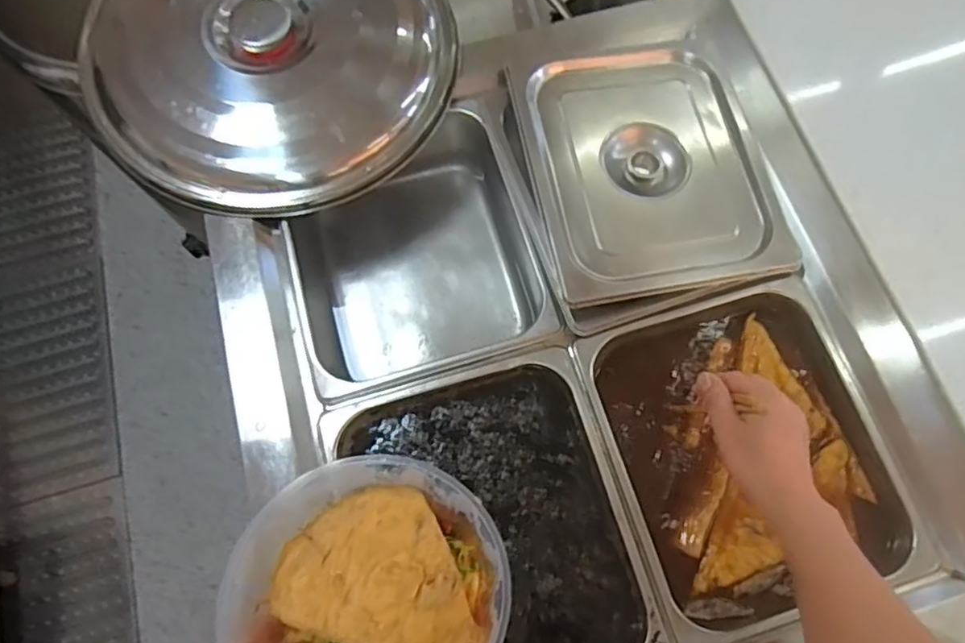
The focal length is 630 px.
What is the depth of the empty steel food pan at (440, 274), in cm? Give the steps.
Edge pixels: (308, 352), (543, 274)
True span: about 28.7 cm
Span in the image = sqrt((543 - 308)^2 + (352 - 274)^2) = 248 px
Depth = focal length * true span / span in the image = 630 * 28.7 / 248 = 72.9 cm
